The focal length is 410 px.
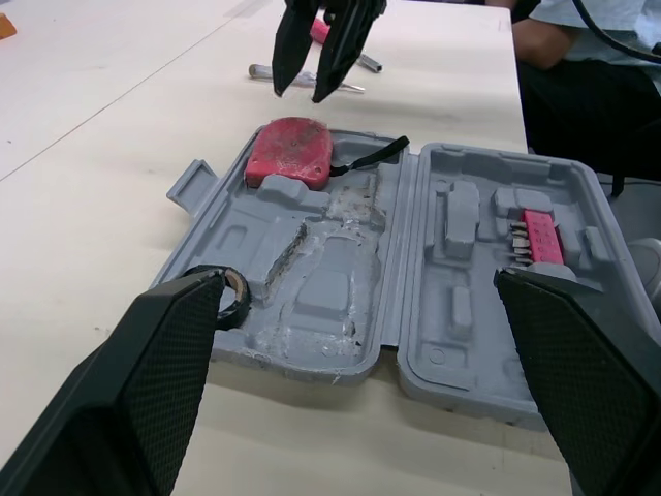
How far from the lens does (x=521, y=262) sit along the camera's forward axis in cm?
22.9

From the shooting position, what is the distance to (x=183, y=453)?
76 millimetres

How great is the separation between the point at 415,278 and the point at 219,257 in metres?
0.111

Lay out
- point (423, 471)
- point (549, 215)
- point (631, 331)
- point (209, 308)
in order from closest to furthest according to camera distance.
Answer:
point (631, 331) < point (209, 308) < point (423, 471) < point (549, 215)

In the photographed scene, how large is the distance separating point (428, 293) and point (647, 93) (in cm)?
90.5

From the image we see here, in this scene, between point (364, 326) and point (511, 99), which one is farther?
point (511, 99)

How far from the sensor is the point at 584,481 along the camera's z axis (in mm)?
70

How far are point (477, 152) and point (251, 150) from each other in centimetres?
16.7

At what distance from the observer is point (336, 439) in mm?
171

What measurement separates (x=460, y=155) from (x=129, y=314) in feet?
0.890

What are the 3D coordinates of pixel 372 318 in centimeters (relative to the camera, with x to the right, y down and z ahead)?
(2.1, 3.5, 20.1)

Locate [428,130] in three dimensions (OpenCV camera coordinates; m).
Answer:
(0.087, -0.104, 0.356)

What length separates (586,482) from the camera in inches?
2.73

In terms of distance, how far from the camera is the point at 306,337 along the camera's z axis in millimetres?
201

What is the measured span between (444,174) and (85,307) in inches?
9.71

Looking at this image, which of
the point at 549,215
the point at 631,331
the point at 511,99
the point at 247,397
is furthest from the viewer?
the point at 511,99

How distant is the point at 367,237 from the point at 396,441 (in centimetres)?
12.0

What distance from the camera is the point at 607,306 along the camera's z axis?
7.0 centimetres

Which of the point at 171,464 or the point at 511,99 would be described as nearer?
the point at 171,464

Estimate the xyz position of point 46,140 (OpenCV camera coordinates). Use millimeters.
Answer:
(-247, -96, 353)

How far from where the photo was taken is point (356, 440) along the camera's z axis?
0.171m

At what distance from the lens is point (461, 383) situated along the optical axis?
0.552 ft

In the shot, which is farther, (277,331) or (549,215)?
(549,215)
